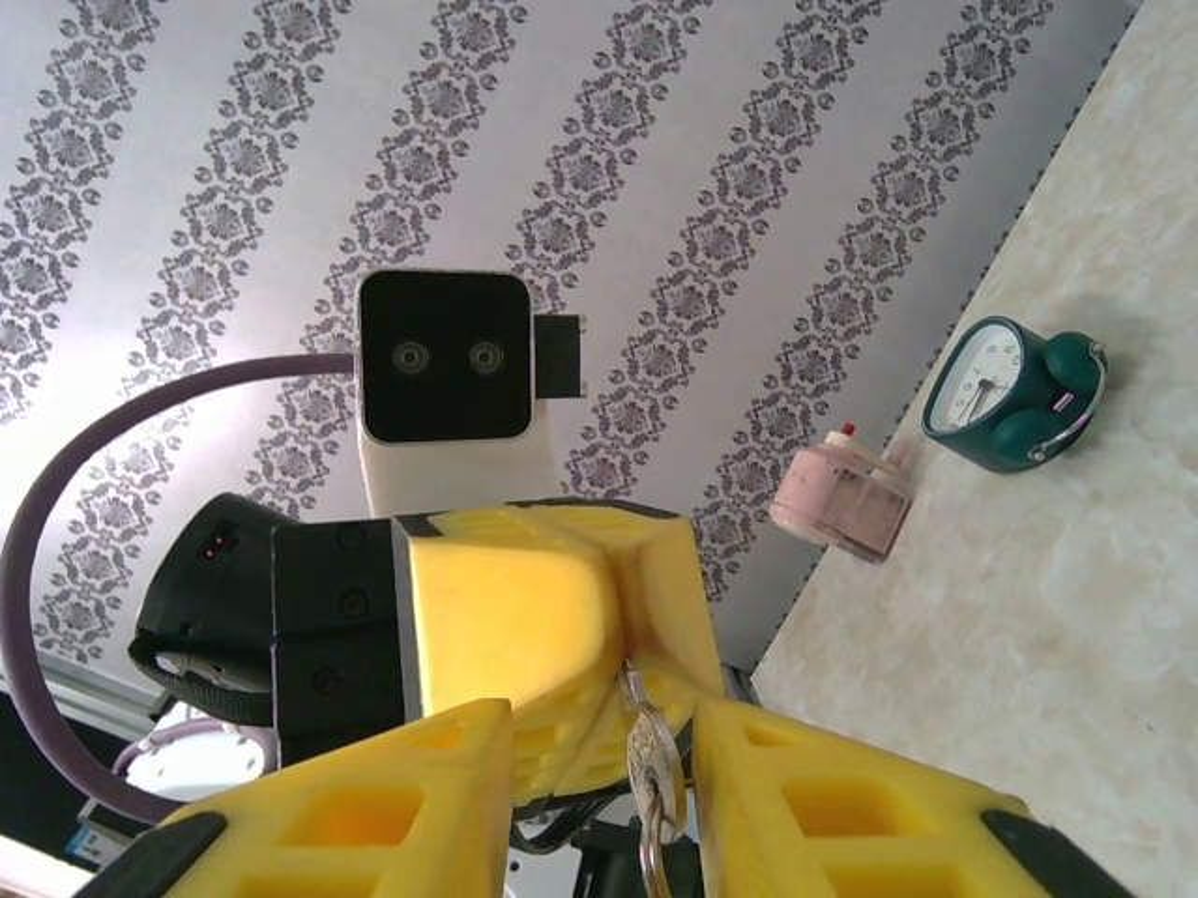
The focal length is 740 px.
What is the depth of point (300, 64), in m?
0.62
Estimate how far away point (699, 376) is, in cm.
69.4
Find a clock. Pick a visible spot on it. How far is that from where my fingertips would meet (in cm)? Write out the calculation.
Where the fingertips would meet: at (604, 735), depth ≈ 9.3 cm
Clock: at (1017, 393), depth ≈ 41.3 cm
Forward = object depth − fingertip depth = 41.3 − 9.3 = 32.0 cm
Right of the fingertips ≈ 23.6 cm
Down from the fingertips ≈ -7.1 cm
Total distance = √(forward² + right² + down²) = √(32.0² + 23.6² + (-7.1)²) = 40.4 cm
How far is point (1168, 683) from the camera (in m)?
0.31
